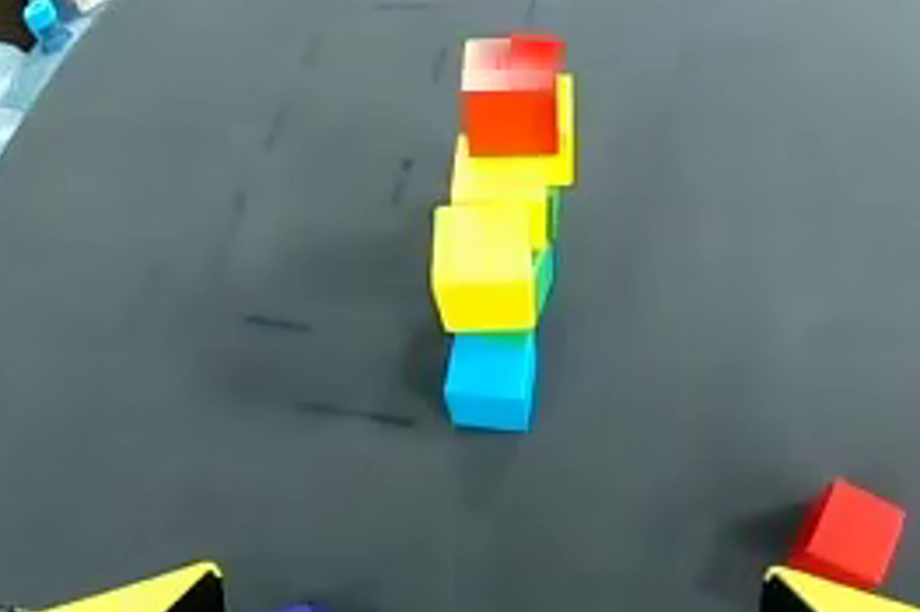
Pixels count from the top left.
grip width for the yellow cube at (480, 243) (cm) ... 3
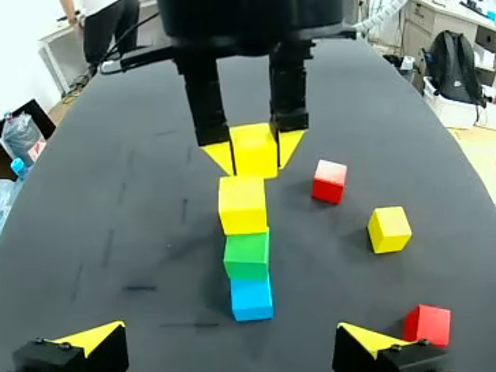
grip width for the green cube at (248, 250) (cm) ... 3
